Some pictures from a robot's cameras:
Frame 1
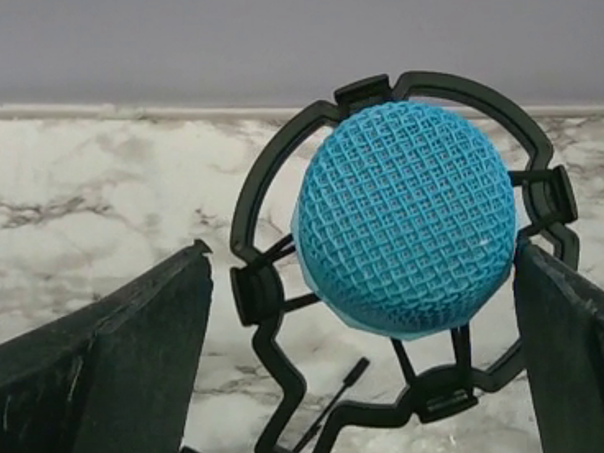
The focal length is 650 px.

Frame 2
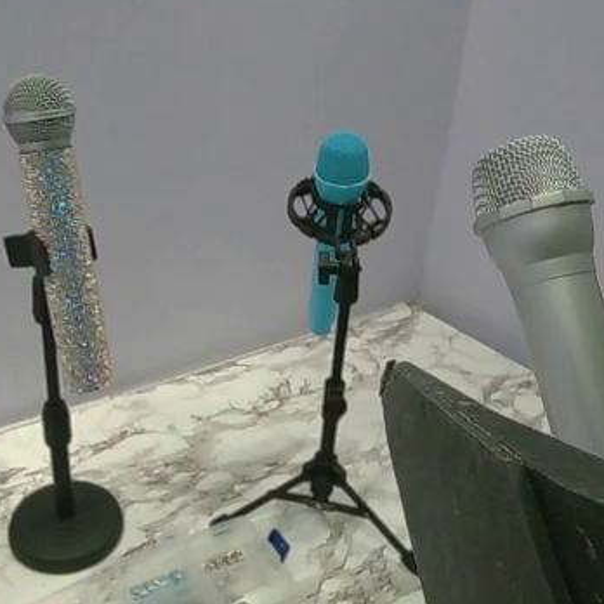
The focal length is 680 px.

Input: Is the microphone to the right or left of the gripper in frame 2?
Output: left
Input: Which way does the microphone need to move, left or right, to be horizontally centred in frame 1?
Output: left
